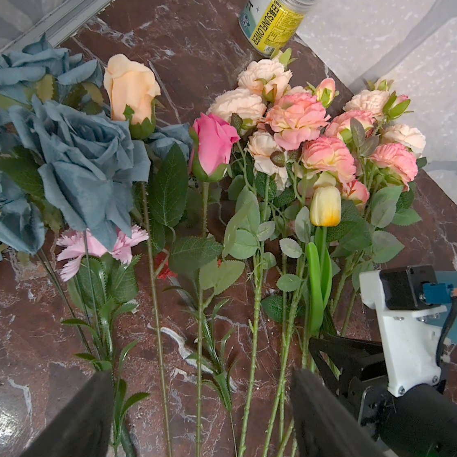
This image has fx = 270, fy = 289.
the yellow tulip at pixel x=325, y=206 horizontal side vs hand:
Right
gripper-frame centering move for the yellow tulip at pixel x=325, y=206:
Right: 137 millimeters, then down: 28 millimeters
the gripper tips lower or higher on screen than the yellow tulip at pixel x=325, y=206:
Lower
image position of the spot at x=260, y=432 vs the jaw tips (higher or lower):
Lower
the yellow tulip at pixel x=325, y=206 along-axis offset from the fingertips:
221 millimeters
